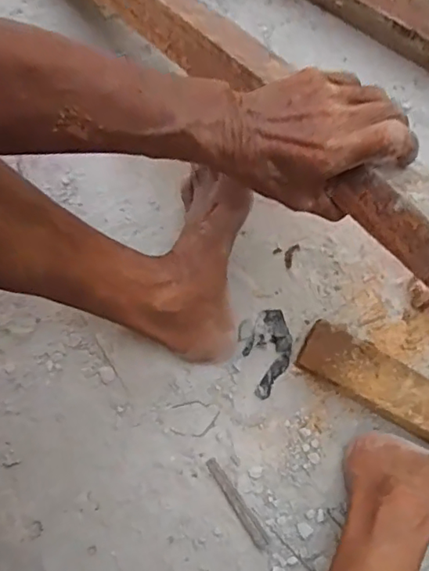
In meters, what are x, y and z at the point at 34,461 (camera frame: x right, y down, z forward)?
(-0.189, 0.187, 0.556)

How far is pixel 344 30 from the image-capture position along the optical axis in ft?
2.459

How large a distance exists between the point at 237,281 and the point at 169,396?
0.498 feet

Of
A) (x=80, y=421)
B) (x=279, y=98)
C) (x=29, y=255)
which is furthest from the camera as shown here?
(x=80, y=421)

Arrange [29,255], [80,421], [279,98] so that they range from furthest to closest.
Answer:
[80,421] → [29,255] → [279,98]

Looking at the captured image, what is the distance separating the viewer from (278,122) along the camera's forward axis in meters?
0.400

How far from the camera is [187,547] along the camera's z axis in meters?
0.526

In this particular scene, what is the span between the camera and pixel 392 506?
0.476m

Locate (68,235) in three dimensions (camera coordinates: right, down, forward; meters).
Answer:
(-0.120, -0.036, 0.473)

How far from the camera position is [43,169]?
66.7cm

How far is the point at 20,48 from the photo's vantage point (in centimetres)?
33.5

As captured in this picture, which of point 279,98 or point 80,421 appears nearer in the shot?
point 279,98

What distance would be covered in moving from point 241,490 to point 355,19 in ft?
1.898

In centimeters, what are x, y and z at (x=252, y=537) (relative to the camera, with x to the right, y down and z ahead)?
(3.9, 26.4, 53.4)

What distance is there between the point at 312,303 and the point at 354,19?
14.03 inches

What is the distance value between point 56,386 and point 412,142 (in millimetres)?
410

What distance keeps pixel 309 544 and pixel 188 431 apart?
0.174m

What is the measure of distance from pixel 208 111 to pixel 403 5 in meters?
0.438

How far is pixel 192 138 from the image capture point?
389mm

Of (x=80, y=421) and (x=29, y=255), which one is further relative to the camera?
(x=80, y=421)

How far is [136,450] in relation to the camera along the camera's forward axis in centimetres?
56.2

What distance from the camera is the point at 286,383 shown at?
596 millimetres
